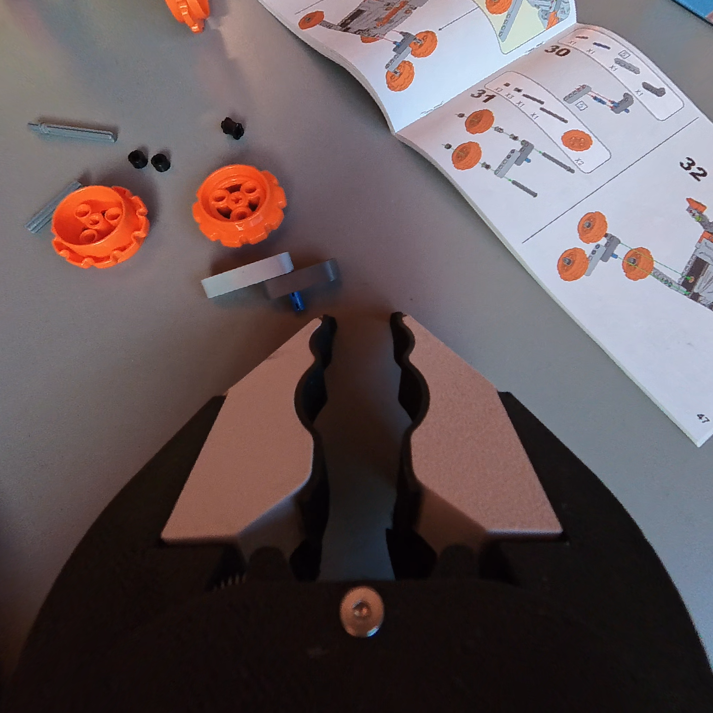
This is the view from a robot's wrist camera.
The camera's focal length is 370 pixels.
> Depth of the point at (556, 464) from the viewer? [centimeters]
7 cm.
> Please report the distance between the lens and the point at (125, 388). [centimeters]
15 cm.
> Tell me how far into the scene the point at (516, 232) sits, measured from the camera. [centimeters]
16 cm.
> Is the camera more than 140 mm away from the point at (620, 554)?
Nope.
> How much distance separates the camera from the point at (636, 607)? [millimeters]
53 mm.
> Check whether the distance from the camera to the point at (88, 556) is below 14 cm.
Yep.
